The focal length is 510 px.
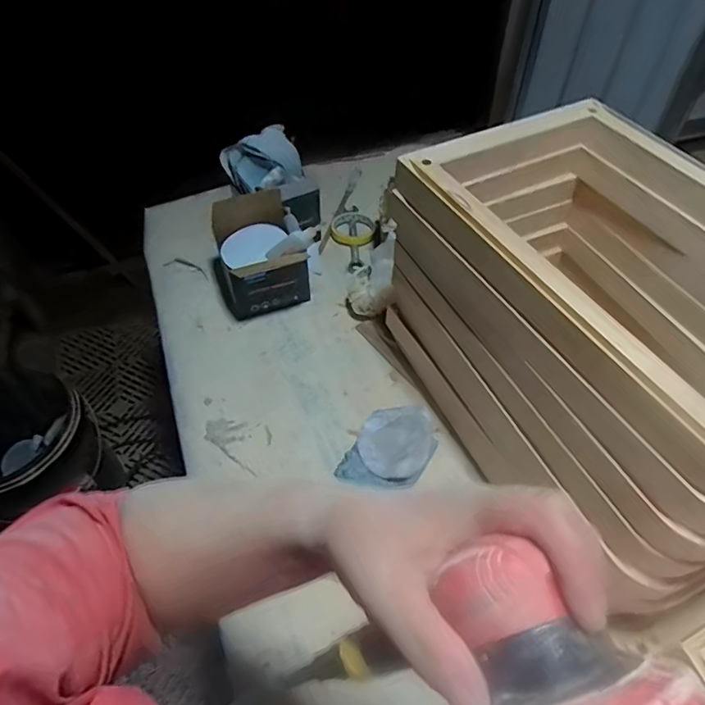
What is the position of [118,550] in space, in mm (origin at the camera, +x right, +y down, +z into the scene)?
(-142, 120, 311)

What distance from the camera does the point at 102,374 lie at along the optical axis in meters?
1.85

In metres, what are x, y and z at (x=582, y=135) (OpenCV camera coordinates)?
(0.316, -0.298, 0.702)

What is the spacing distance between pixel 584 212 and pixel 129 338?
158.0cm

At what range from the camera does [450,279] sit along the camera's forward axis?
0.71 m

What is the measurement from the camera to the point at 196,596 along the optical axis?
0.31 meters

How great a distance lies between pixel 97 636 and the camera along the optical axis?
0.27 meters

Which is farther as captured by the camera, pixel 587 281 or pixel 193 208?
pixel 193 208

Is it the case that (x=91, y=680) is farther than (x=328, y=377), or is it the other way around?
(x=328, y=377)

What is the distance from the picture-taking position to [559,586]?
0.19m

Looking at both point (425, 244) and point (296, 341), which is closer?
point (425, 244)

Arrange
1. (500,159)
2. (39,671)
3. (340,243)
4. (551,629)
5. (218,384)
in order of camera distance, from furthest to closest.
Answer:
(340,243) → (218,384) → (500,159) → (39,671) → (551,629)

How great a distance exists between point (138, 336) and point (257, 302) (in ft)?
3.74

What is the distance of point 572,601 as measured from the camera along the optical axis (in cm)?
18.6

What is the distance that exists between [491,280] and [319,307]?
35.0cm

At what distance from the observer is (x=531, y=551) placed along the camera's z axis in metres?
0.19

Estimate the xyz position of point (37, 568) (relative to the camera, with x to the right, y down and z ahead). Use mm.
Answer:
(-162, 111, 264)

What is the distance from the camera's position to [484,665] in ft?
0.62

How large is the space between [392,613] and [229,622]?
0.40 metres

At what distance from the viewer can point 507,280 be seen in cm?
66.9

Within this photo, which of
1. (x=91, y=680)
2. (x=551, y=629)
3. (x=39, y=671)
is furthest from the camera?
(x=91, y=680)

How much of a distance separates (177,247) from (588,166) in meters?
0.74

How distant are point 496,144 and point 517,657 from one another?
0.61 metres
